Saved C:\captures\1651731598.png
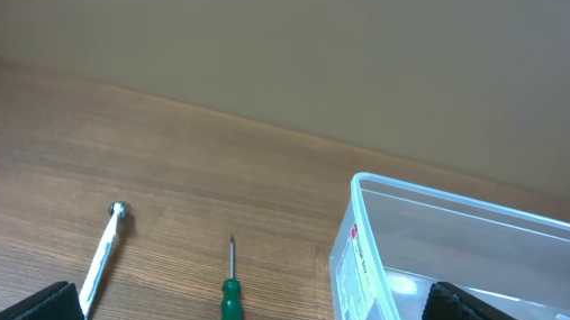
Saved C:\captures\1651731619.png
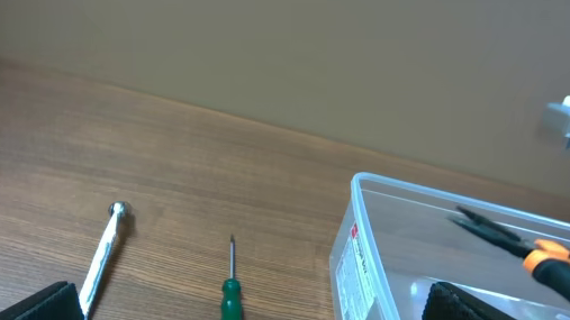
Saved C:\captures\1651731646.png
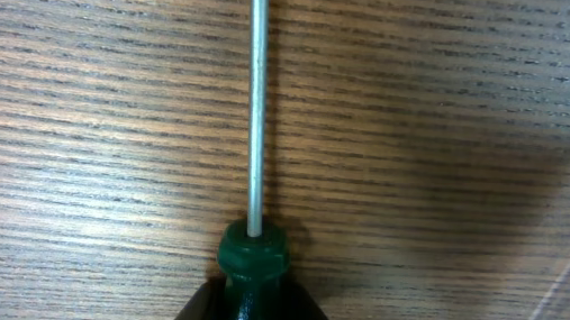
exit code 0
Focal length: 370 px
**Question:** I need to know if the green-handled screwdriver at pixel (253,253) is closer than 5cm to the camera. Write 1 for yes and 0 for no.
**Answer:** 0

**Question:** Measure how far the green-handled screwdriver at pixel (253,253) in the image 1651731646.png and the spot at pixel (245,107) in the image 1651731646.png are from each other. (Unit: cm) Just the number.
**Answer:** 3.1

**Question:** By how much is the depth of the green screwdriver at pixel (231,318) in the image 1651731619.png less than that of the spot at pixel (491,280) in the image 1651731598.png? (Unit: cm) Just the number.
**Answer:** 12.0

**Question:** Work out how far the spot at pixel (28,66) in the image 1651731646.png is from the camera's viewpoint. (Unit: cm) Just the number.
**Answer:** 6.7

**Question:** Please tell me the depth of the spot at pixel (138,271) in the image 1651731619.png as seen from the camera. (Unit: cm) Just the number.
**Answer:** 29.1

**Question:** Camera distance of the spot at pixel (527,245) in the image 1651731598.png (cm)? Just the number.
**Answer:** 36.8

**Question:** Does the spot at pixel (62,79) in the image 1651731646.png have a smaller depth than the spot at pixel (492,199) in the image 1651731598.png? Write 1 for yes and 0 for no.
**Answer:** 1

